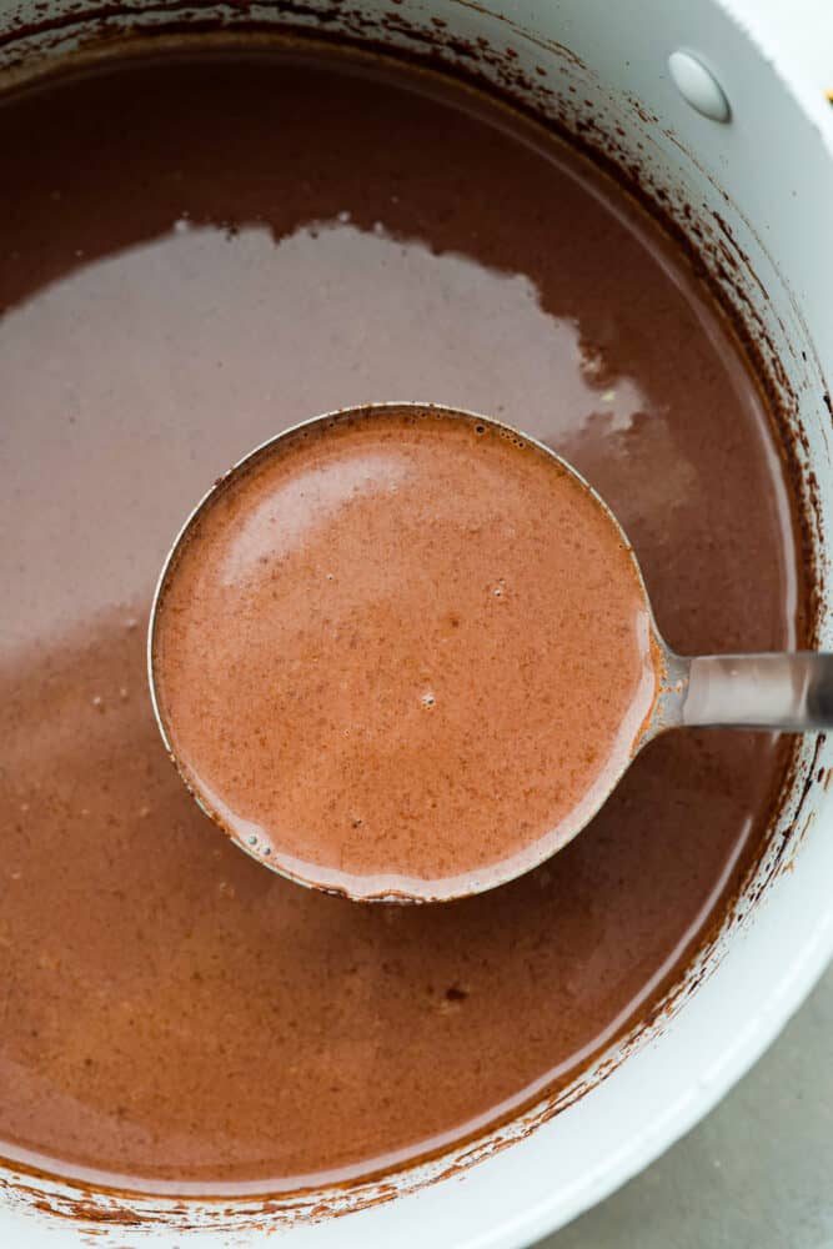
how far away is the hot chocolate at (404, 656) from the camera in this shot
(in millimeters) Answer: 331 millimeters
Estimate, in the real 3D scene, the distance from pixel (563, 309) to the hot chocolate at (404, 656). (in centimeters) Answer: 8.3 centimeters
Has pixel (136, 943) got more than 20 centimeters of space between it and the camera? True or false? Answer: true
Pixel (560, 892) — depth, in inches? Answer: 14.0 inches
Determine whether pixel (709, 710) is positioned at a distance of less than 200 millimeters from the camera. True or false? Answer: false
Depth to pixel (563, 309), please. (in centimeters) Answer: 36.6 centimeters
